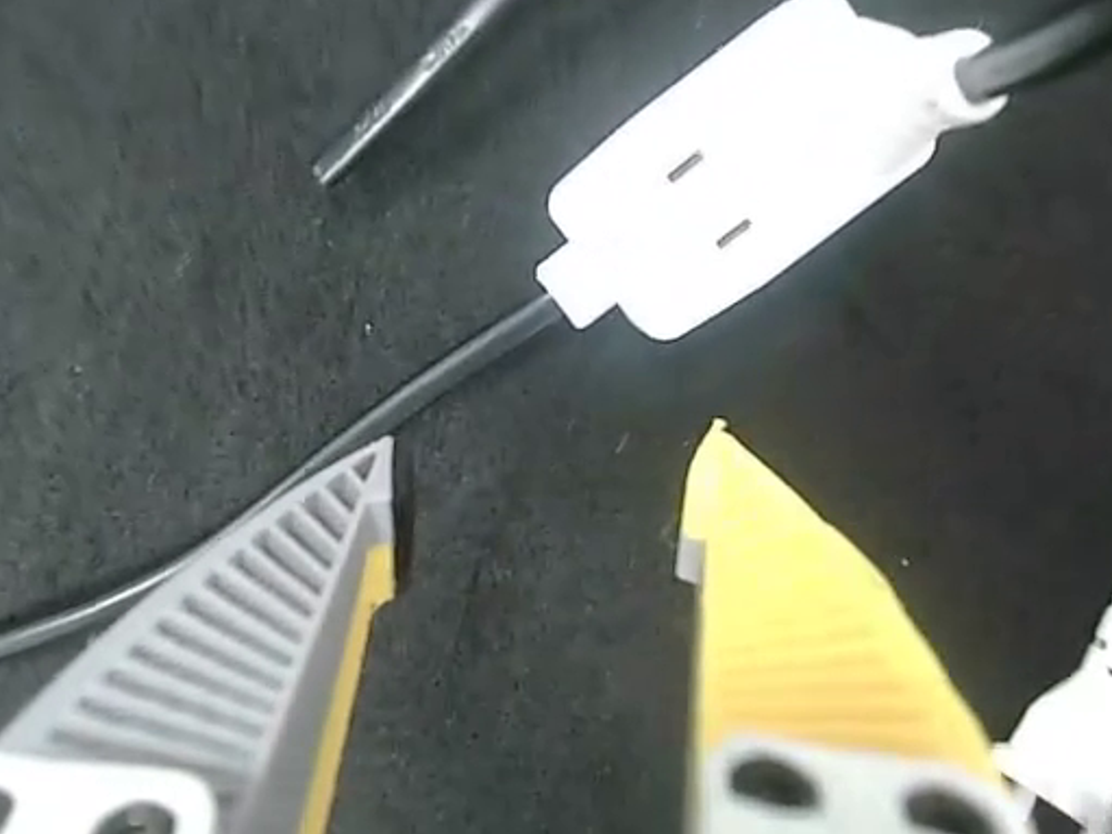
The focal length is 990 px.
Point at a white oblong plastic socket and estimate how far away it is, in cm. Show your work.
Pixel: (740, 197)
Edges: (695, 68), (823, 241)
Size in pixels = √((823 - 695)² + (241 - 68)²) = 215 px
True size ≈ 3.0 cm
Depth = focal length · true size / size in pixels = 990 · 3.0 / 215 = 13.8 cm
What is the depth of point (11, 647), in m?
0.164
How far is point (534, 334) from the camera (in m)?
0.159
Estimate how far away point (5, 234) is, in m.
0.154
